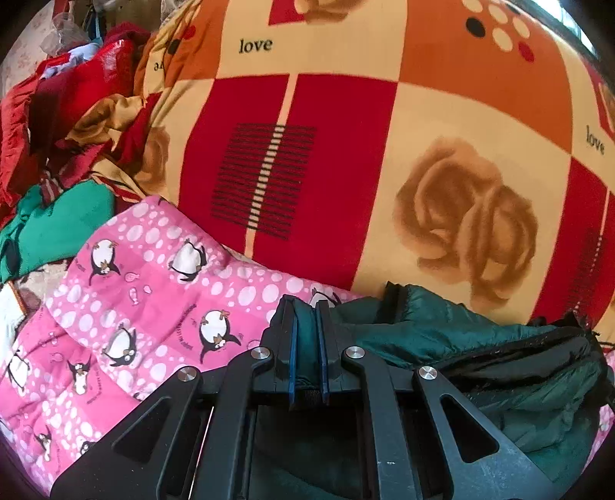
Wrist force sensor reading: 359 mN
### What distance separates the pink penguin-print quilt @ <145, 292> from the camera?
0.236 meters.

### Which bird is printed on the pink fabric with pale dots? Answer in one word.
Penguin

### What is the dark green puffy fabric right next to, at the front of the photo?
The black gripper

### farther from camera: the surface at <235, 196> or the surface at <319, 95>?
It would be the surface at <235, 196>.

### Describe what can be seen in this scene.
A black gripper reaches toward a dark green, puffy piece of fabric. Behind it are a pink cloth with cartoon prints and a large red, orange and cream blanket with roses and the word "love" on it. More red and green fabrics are piled up at the upper left.

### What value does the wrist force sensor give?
The wrist force sensor reads 359 mN.

### Find the difference in distance from the camera, the surface at <152, 84> versus the spot @ <384, 153>.
Around 0.043 meters, I think.

